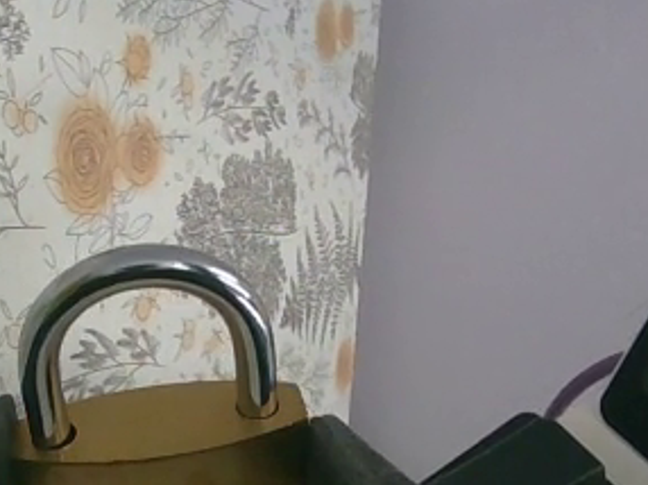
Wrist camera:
<question>Which has the larger depth value, point 186,429 or point 513,112?</question>
<answer>Point 513,112.</answer>
<question>What's the depth to point 449,366?</question>
<answer>About 700 mm.</answer>
<question>Is point 112,121 at less than 800 mm from the camera? (yes/no)</question>
<answer>Yes.</answer>
<question>From where this photo was taken, how far away is point 143,352?</question>
<answer>About 389 mm.</answer>
